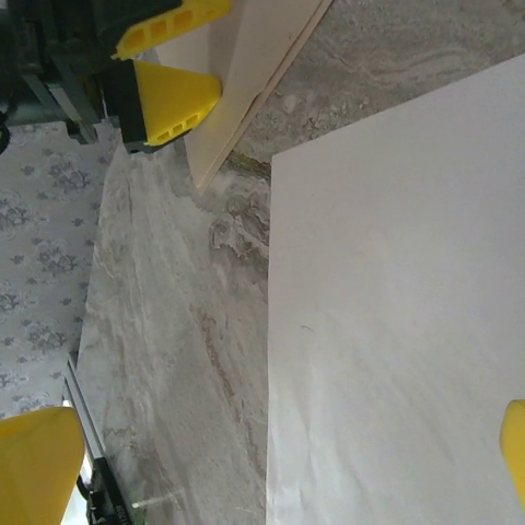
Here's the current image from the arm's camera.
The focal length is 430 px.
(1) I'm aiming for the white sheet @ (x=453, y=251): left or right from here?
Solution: Right.
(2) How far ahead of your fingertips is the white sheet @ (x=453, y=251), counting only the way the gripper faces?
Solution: 67 millimetres.
